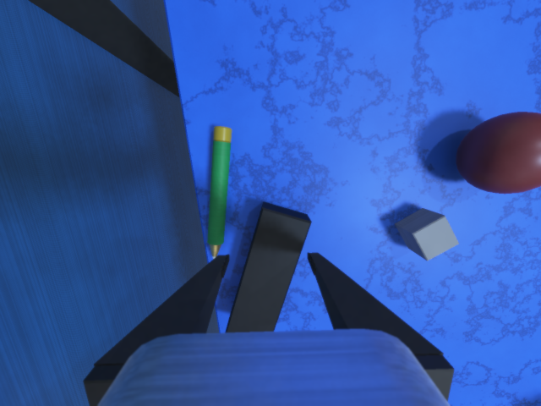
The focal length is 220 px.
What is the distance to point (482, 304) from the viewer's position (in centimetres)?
21.6

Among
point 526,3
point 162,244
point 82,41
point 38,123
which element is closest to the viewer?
point 526,3

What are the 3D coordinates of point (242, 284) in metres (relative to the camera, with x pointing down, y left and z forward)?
(0.068, 0.023, 0.185)

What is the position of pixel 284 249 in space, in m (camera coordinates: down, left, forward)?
(0.037, -0.011, 0.178)

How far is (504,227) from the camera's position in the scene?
0.658 ft

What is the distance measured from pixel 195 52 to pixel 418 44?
0.566 ft

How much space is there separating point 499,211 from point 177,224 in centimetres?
53.0

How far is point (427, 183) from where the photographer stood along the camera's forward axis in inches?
7.61

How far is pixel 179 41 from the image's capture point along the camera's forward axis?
0.174m

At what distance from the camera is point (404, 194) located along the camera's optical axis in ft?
0.642

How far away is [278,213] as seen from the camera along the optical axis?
17.3cm

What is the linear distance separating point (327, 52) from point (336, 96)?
3.3 centimetres

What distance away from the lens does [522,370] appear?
0.231 metres

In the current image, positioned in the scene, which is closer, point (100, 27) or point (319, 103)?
point (319, 103)

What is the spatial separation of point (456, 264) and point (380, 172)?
11.5 cm

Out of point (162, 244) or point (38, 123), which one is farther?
point (162, 244)

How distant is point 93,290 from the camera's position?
276 millimetres

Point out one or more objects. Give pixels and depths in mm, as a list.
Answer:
- block (268, 269): 182 mm
- ball (503, 154): 142 mm
- marker (219, 188): 182 mm
- cube (427, 233): 174 mm
